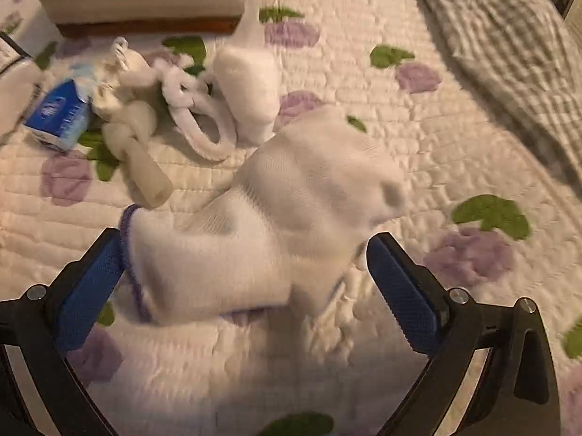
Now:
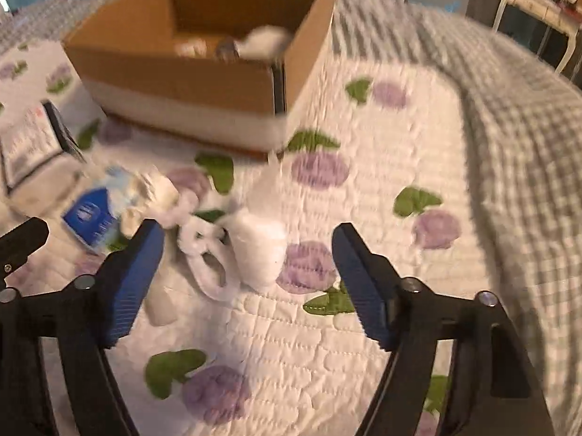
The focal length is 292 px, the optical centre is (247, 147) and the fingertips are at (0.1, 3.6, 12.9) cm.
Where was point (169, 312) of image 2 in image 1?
[161, 184]
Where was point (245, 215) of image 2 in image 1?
[231, 48]
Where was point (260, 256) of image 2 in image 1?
[256, 84]
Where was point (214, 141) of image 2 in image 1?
[181, 19]
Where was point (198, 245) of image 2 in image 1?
[183, 94]
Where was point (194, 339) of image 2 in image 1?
[196, 211]
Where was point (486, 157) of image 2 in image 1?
[446, 20]
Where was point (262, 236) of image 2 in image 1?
[254, 62]
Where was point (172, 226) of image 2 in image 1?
[152, 84]
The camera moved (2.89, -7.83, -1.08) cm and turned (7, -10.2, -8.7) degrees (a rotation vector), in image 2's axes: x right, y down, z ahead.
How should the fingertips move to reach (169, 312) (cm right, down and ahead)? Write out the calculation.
Same point in image 1: (161, 184)
Lens distortion: too large to triangulate
Estimated depth ≈ 17.4 cm
Right of the camera ≈ -5.4 cm
Down from the camera ≈ 11.5 cm
Offset = (right, down, depth) − fingertips = (-5.4, 11.5, 17.4) − (0.1, 3.6, 12.9) = (-5.5, 7.9, 4.5) cm
Would closing now pinch that exact spot? no
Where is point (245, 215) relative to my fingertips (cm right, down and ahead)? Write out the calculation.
Same point in image 1: (231, 48)
Lens distortion: small
With the camera's turn undone = (231, 48) rotated by (-7, 10.2, 8.7) degrees = (295, 88)
Disparity in y = 88 − 215 = -127 px
Pixels from centre = 88 − 147 = -59 px
Depth = (focal length × move down − pixels from centre × move ahead) ÷ disparity = (292 × (-7.83) − (-59) × (-1.08)) ÷ (-127) = (-2286.36 − 63.72) ÷ (-127) = -2350.08 ÷ (-127) = 18.5 cm
Right of the camera = (x − centre x) × depth ÷ focal length = (245 − 247) × 18.5 ÷ 292 = -0.1 cm
Down from the camera = (y − centre y) × depth ÷ focal length = (215 − 147) × 18.5 ÷ 292 = 4.3 cm
Offset = (right, down, depth) − fingertips = (-0.1, 4.3, 18.5) − (0.1, 3.6, 12.9) = (-0.2, 0.7, 5.6) cm
Would closing now pinch that exact spot? no
